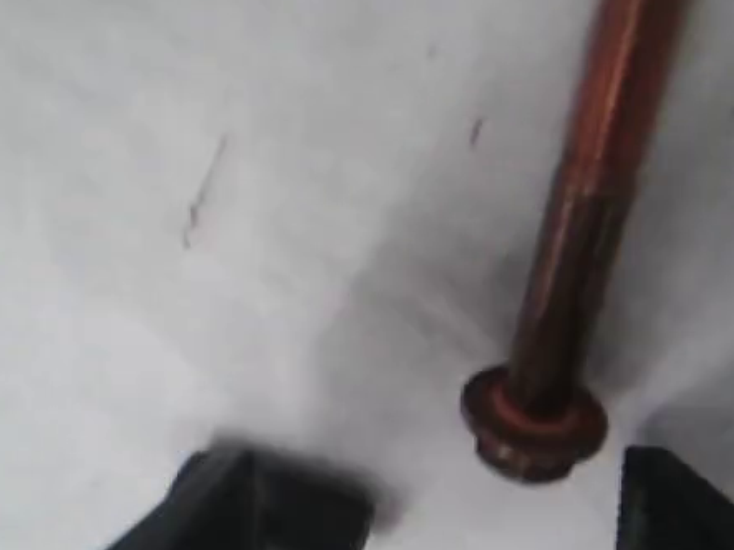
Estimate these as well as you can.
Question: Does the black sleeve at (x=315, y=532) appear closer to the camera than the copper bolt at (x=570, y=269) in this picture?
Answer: Nope.

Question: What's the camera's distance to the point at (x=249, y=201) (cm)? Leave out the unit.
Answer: 12.6

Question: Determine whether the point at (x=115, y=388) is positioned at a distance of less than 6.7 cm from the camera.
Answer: Nope.

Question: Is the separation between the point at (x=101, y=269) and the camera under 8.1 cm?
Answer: Nope.

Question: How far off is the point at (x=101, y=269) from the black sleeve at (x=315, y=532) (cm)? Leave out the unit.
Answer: 6.0

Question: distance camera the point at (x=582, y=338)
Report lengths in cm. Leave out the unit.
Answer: 11.2

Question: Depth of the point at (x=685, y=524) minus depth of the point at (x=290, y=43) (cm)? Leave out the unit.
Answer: -2.0

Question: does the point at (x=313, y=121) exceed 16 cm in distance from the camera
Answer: Nope.

